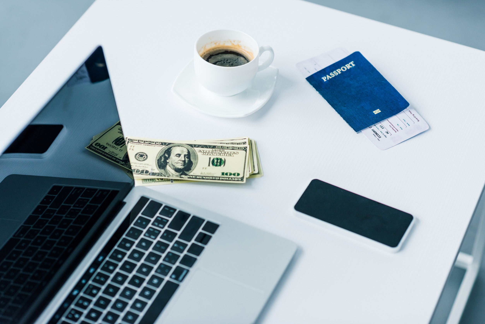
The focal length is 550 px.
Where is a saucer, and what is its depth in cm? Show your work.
Position in the image: (225, 104)
Edge pixels: (171, 91), (271, 94)
Span in pixels = √((271 − 171)² + (94 − 91)²) = 100 px
True span ≈ 13.4 cm
Depth = focal length × true span ÷ span in pixels = 550 × 13.4 ÷ 100 = 73.7 cm
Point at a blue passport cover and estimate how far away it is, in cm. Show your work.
Position in the image: (358, 92)
Edge pixels: (318, 71), (399, 112)
Span in pixels = √((399 − 318)² + (112 − 71)²) = 91 px
True span ≈ 12.3 cm
Depth = focal length × true span ÷ span in pixels = 550 × 12.3 ÷ 91 = 74.3 cm
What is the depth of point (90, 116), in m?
0.687
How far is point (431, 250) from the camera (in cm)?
61.9
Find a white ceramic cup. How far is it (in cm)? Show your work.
Position in the image: (231, 74)
Edge pixels: (194, 69), (274, 53)
Span in pixels = √((274 − 194)² + (69 − 53)²) = 82 px
True span ≈ 10.5 cm
Depth = focal length × true span ÷ span in pixels = 550 × 10.5 ÷ 82 = 70.4 cm
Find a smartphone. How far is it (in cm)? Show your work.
Position in the image: (354, 215)
Edge pixels: (301, 196), (407, 235)
Span in pixels = √((407 − 301)² + (235 − 196)²) = 113 px
True span ≈ 13.1 cm
Depth = focal length × true span ÷ span in pixels = 550 × 13.1 ÷ 113 = 63.8 cm
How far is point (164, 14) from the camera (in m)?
0.836
